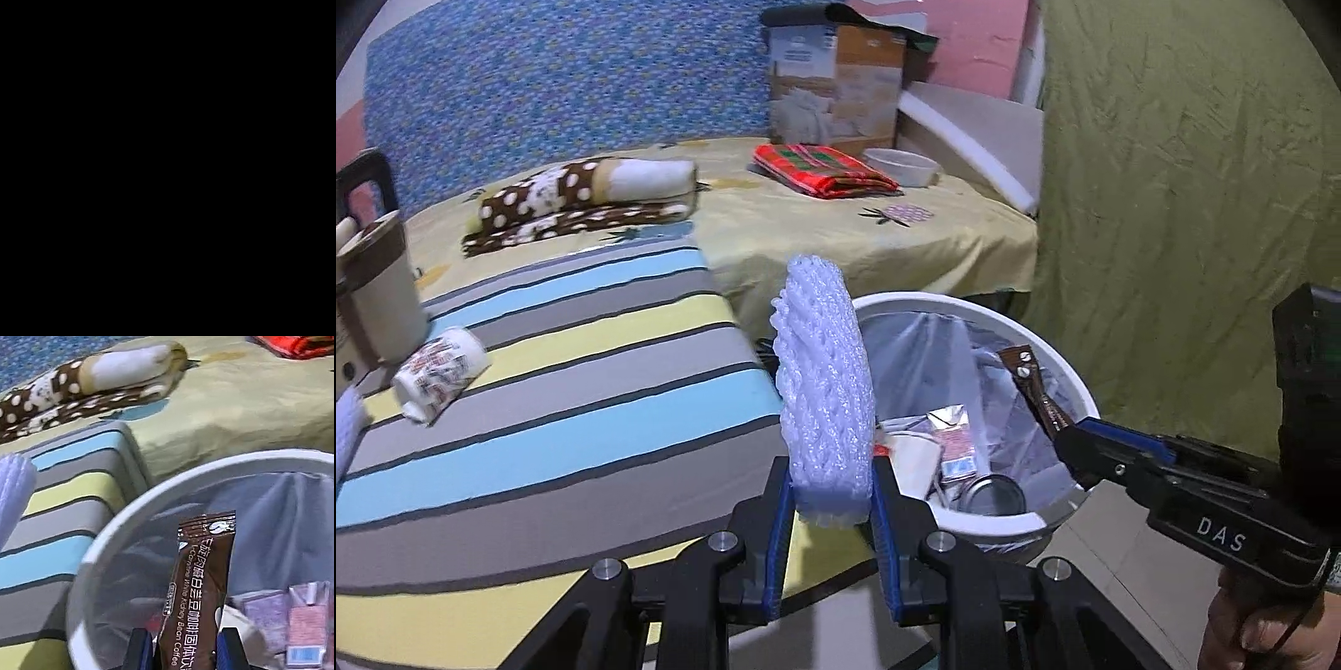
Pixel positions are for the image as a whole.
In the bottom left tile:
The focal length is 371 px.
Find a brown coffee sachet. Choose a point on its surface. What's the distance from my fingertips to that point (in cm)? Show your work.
Where the fingertips would meet: at (180, 651), depth ≈ 12.9 cm
Brown coffee sachet: at (198, 608), depth ≈ 13.4 cm
Forward = object depth - fingertip depth = 13.4 - 12.9 = 0.5 cm
Right of the fingertips ≈ 0.7 cm
Down from the fingertips ≈ -1.5 cm
Distance = √(forward² + right² + down²) = √(0.5² + 0.7² + (-1.5)²) = 1.7 cm
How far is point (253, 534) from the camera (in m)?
0.322
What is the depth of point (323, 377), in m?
0.597
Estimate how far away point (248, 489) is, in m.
0.311
